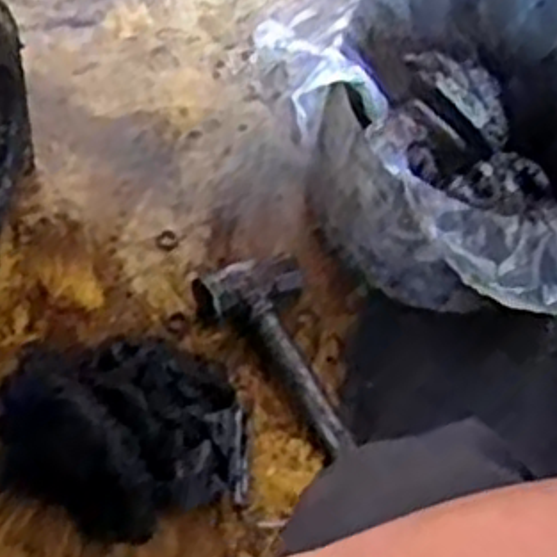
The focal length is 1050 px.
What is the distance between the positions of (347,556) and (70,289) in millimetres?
698

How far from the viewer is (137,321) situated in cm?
96.9

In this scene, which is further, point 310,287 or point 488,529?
point 310,287

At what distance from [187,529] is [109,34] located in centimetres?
57.6

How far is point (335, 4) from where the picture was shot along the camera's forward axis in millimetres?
956

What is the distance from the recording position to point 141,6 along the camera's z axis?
3.959ft

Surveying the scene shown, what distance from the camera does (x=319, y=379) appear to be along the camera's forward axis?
0.94 meters

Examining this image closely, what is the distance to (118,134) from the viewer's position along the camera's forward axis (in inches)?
43.01

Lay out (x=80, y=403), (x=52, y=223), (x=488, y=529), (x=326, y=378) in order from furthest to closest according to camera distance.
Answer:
(x=52, y=223), (x=326, y=378), (x=80, y=403), (x=488, y=529)

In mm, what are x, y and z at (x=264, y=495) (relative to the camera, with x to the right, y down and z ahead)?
(-12, 190, 906)

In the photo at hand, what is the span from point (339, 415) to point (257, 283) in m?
0.14

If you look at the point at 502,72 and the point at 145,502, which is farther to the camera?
the point at 502,72

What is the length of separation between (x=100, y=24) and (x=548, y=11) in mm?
476

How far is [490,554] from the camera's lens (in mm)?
329

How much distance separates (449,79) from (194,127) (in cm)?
26.4

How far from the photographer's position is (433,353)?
39.92 inches

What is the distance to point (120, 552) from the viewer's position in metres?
0.86

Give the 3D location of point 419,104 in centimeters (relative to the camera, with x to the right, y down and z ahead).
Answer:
(14.4, -17.8, 109.8)

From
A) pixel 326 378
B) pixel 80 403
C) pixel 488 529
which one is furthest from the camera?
pixel 326 378

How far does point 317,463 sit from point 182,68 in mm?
473

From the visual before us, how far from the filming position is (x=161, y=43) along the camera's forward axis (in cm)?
116.5

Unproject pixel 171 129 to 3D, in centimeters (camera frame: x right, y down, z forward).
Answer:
(-11.1, -15.4, 110.2)
